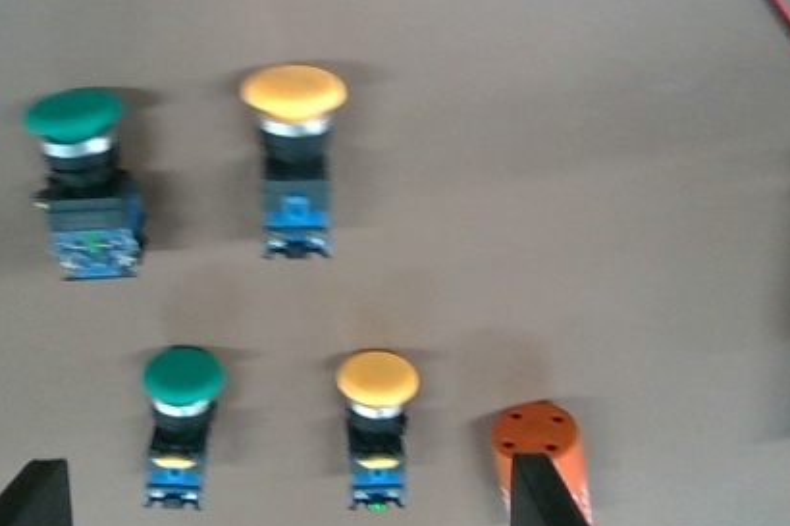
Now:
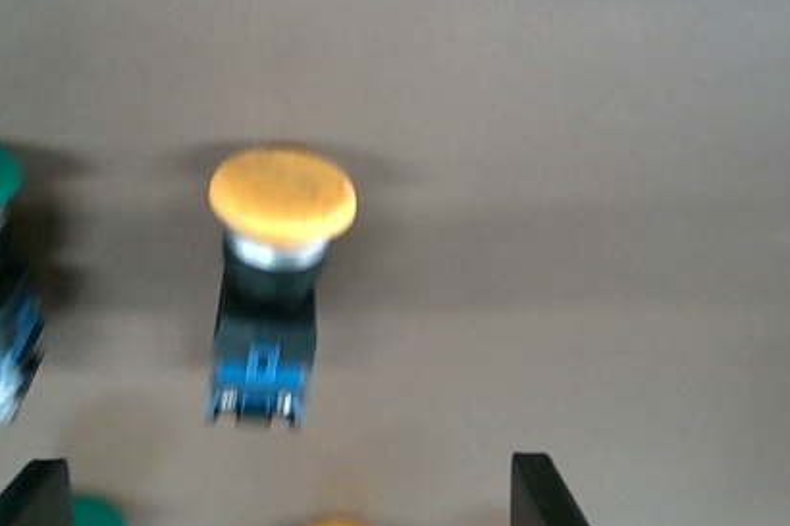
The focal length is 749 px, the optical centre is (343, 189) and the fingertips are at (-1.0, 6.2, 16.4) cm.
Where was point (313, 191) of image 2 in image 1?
[311, 82]
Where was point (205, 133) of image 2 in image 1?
[239, 63]
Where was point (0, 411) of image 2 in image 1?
[128, 271]
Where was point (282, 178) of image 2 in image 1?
[290, 77]
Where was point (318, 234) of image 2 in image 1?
[318, 108]
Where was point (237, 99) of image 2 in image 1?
[257, 36]
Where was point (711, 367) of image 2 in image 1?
[632, 197]
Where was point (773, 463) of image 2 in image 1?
[696, 268]
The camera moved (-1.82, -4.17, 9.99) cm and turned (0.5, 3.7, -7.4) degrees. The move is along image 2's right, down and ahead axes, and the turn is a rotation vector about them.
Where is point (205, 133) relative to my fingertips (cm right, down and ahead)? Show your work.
In image 1: (239, 63)
Lens distortion: small
Without the rotation = (239, 63) rotated by (-0.5, -3.7, 7.4) degrees = (206, 53)
Parallax in y = 53 - 133 = -80 px
Pixels from centre = 53 - 189 = -136 px
Depth = (focal length * move down - pixels from centre * move ahead) / parallax = (749 * (-4.17) - (-136) * 9.99) / (-80) = (-3123.33 - (-1358.64)) / (-80) = -1764.69 / (-80) = 22.1 cm
Right of the camera = (x - centre x) * depth / focal length = (205 - 343) * 22.1 / 749 = -4.1 cm
Down from the camera = (y - centre y) * depth / focal length = (133 - 189) * 22.1 / 749 = -1.7 cm
From the fingertips = (right, down, depth) - fingertips = (-4.1, -1.7, 22.1) - (-1.0, 6.2, 16.4) = (-3.1, -7.9, 5.7) cm
Between the fingers? no
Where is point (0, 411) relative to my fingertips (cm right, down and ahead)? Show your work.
In image 1: (128, 271)
Lens distortion: small
Without the rotation = (128, 271) rotated by (-0.5, -3.7, 7.4) degrees = (65, 247)
Parallax in y = 247 - 411 = -164 px
Pixels from centre = 247 - 189 = 58 px
Depth = (focal length * move down - pixels from centre * move ahead) / parallax = (749 * (-4.17) - 58 * 9.99) / (-164) = (-3123.33 - 579.42) / (-164) = -3702.75 / (-164) = 22.6 cm
Right of the camera = (x - centre x) * depth / focal length = (0 - 343) * 22.6 / 749 = -10.3 cm
Down from the camera = (y - centre y) * depth / focal length = (411 - 189) * 22.6 / 749 = 6.7 cm
From the fingertips = (right, down, depth) - fingertips = (-10.3, 6.7, 22.6) - (-1.0, 6.2, 16.4) = (-9.3, 0.5, 6.2) cm
Between the fingers? no
